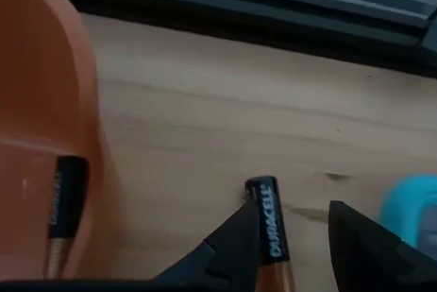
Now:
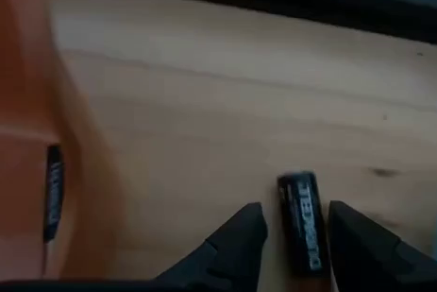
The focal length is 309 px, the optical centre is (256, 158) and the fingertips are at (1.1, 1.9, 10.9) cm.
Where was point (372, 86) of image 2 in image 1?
[329, 105]
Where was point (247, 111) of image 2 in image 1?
[225, 129]
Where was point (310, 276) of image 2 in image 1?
[272, 263]
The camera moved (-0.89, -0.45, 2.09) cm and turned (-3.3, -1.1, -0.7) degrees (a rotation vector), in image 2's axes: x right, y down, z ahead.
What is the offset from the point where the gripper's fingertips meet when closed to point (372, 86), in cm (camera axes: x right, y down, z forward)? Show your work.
Same point in image 1: (329, 105)
Lens distortion: small
With the camera's turn undone = (329, 105) rotated by (3.3, 1.1, 0.7) degrees = (337, 87)
Parallax in x = 337 - 372 = -35 px
Pixels from centre = 337 - 256 = 81 px
Depth = (focal length * move right - pixels from centre * move ahead) / parallax = (309 * (-0.89) - 81 * 2.09) / (-35) = (-275.01 - 169.29) / (-35) = -444.3 / (-35) = 12.7 cm
Right of the camera = (x - centre x) * depth / focal length = (372 - 256) * 12.7 / 309 = 4.8 cm
Down from the camera = (y - centre y) * depth / focal length = (86 - 158) * 12.7 / 309 = -3.0 cm
From the fingertips = (right, down, depth) - fingertips = (4.8, -3.0, 12.7) - (1.1, 1.9, 10.9) = (3.7, -4.9, 1.8) cm
Is that point where the fingertips would close? no
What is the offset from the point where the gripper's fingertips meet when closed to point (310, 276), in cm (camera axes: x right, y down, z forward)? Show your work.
Same point in image 1: (272, 263)
Lens distortion: small
With the camera's turn undone = (272, 263) rotated by (3.3, 1.1, 0.7) degrees = (276, 244)
Parallax in x = 276 - 310 = -34 px
Pixels from centre = 276 - 256 = 20 px
Depth = (focal length * move right - pixels from centre * move ahead) / parallax = (309 * (-0.89) - 20 * 2.09) / (-34) = (-275.01 - 41.8) / (-34) = -316.81 / (-34) = 9.3 cm
Right of the camera = (x - centre x) * depth / focal length = (310 - 256) * 9.3 / 309 = 1.6 cm
Down from the camera = (y - centre y) * depth / focal length = (276 - 158) * 9.3 / 309 = 3.6 cm
From the fingertips = (right, down, depth) - fingertips = (1.6, 3.6, 9.3) - (1.1, 1.9, 10.9) = (0.5, 1.7, -1.6) cm
Is that point where the fingertips would close? maybe
